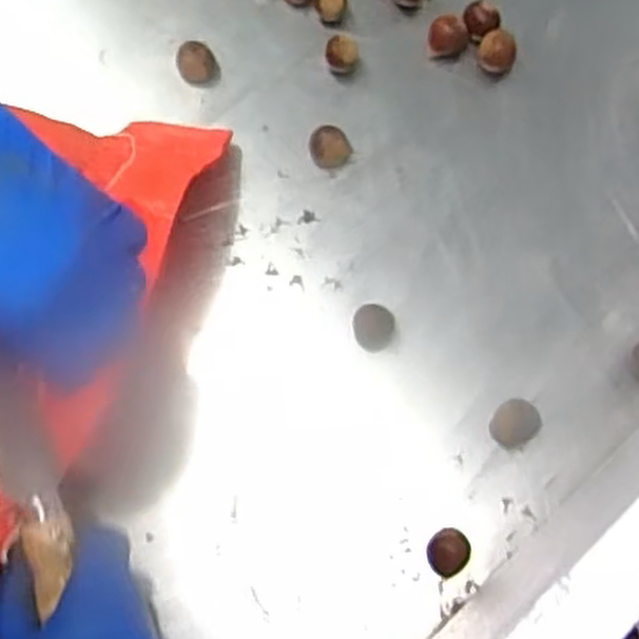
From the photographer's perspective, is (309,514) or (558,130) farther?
(558,130)

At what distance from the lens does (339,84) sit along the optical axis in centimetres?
51.5

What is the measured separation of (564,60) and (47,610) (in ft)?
1.409

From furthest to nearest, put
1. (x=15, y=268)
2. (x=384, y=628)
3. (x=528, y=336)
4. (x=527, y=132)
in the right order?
(x=527, y=132) → (x=528, y=336) → (x=384, y=628) → (x=15, y=268)

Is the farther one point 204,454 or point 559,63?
point 559,63

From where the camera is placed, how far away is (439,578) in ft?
1.362

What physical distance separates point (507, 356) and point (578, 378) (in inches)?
1.52

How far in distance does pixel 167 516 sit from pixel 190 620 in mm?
54

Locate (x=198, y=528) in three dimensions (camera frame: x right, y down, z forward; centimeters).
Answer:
(-6.3, 10.9, 43.2)

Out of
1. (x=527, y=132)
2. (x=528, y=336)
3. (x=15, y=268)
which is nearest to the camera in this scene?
(x=15, y=268)

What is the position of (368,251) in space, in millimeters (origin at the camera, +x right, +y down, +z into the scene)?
(28, -39, 479)

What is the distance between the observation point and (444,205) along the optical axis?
490 mm

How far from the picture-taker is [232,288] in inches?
18.64

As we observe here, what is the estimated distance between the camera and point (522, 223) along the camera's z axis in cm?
48.6

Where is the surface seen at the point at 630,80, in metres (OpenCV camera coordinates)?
(0.191, -0.147, 0.519)

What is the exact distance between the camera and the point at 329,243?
0.479m

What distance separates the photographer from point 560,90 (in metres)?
0.522

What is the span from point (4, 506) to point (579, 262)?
329 mm

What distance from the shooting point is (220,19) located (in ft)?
1.737

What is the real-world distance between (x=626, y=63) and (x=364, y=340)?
246mm

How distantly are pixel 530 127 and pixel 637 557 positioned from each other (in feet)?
1.073

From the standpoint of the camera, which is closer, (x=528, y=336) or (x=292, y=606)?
(x=292, y=606)

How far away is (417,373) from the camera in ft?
1.491
